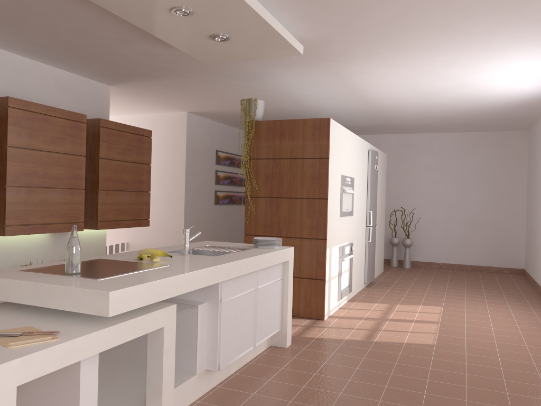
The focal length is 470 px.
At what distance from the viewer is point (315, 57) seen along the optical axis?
4.31m

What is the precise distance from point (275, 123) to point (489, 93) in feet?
8.75

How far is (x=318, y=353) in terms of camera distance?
3612 mm

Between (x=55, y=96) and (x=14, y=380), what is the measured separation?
4.08 m

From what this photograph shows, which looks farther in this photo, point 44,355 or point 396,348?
point 396,348

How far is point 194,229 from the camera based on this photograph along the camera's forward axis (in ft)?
24.8

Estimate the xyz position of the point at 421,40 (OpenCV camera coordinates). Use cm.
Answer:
(123, -131, 380)

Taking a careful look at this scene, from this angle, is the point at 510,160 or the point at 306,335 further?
the point at 510,160

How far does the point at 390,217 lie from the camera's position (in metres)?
8.62

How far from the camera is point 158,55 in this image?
4.40m

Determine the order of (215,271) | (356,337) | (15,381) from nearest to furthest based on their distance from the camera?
(15,381), (215,271), (356,337)

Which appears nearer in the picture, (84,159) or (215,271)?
(215,271)

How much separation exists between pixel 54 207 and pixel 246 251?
2.21 m

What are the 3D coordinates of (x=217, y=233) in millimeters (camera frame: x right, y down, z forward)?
(-928, 537, 8275)

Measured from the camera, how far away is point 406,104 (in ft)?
20.6

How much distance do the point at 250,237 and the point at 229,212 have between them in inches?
149

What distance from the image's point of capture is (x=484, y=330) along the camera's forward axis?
4437mm

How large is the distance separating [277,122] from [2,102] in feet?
8.23

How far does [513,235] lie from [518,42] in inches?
209

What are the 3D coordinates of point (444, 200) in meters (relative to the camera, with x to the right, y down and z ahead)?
(3.21, -0.04, 8.63)

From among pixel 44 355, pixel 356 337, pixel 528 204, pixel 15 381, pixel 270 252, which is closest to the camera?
pixel 15 381

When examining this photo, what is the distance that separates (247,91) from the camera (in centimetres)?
574

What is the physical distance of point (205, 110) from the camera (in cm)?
711
